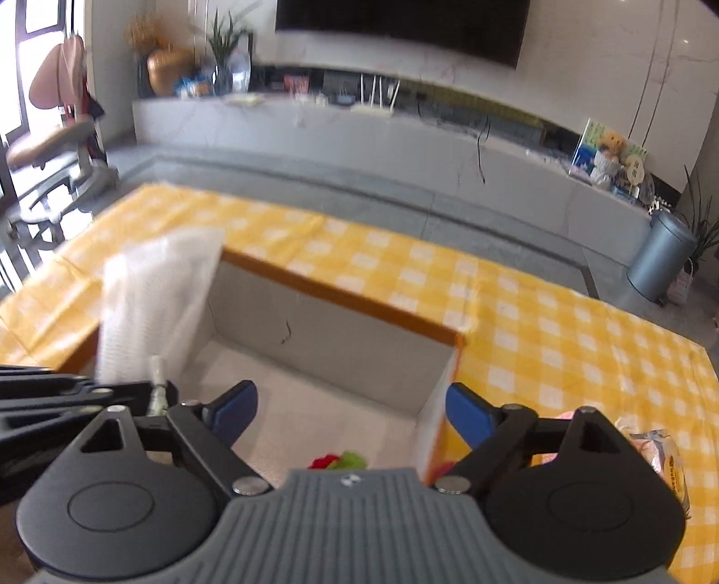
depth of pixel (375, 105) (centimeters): 145.2
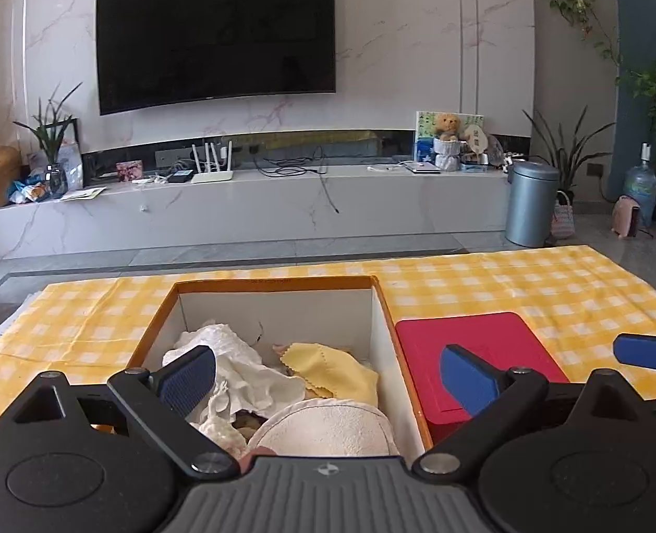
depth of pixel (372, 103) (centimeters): 177.0
